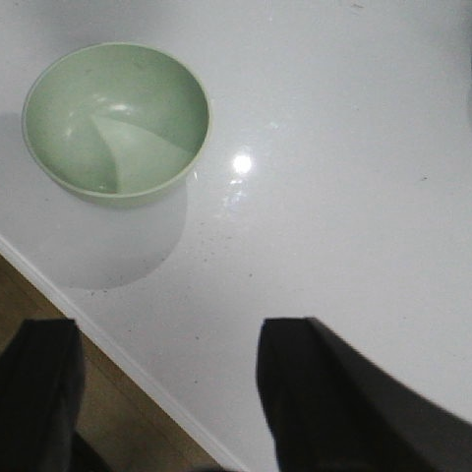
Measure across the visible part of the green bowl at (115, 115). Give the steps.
Real size: about 12.4 cm
Edge pixels: (39, 77), (190, 164)
Apparent size = sqrt((190 - 39)^2 + (164 - 77)^2) = 174 px
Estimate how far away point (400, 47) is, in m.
0.438
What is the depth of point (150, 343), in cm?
32.8
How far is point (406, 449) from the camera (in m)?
0.067
